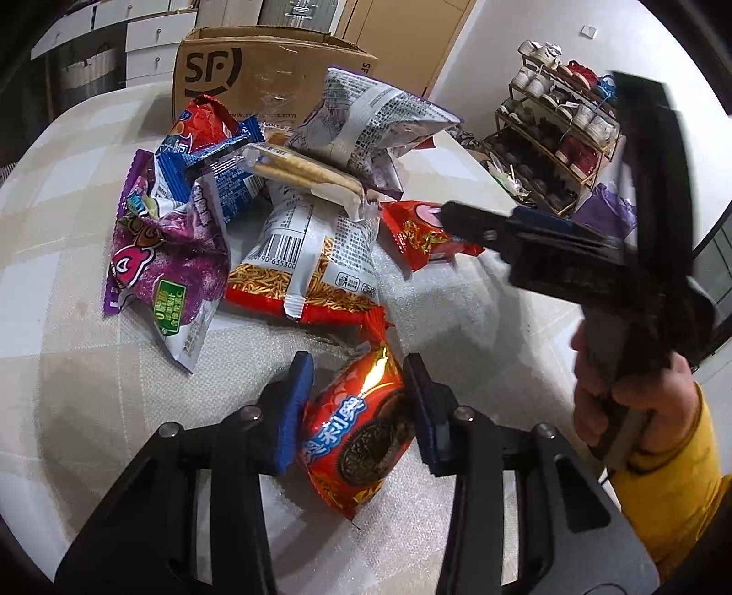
**Question:** How far does the camera sit from the spot at (401, 52)?
**Answer:** 1991 mm

**Question:** How far does the camera sit from the spot at (154, 477)?
**Answer:** 42 mm

**Question:** How far does the camera sit from the spot at (307, 290)?
**Answer:** 132 mm

**Question:** How far does the camera sit from the spot at (449, 69)?
**Answer:** 2278 mm

**Question:** How far does the camera sit from the spot at (525, 77)?
**Answer:** 1183 mm

**Question:** How far does the camera sit from the spot at (563, 162)?
**Answer:** 1219 mm

